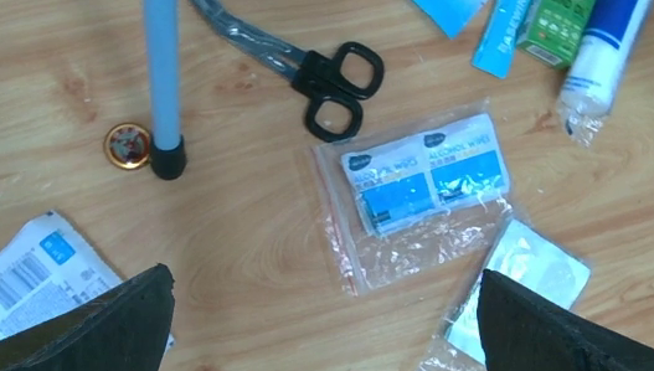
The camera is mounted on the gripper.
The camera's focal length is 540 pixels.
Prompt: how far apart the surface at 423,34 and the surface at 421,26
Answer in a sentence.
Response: It's about 0.5 cm.

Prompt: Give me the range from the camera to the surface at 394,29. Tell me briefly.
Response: Somewhere near 33.6 cm.

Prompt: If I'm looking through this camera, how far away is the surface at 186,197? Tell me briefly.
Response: About 30.3 cm.

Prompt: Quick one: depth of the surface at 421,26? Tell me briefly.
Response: Roughly 34.0 cm from the viewpoint.

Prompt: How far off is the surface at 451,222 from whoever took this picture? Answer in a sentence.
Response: That's 33.0 cm.

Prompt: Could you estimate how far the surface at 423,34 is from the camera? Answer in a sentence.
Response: Its depth is about 34.0 cm.

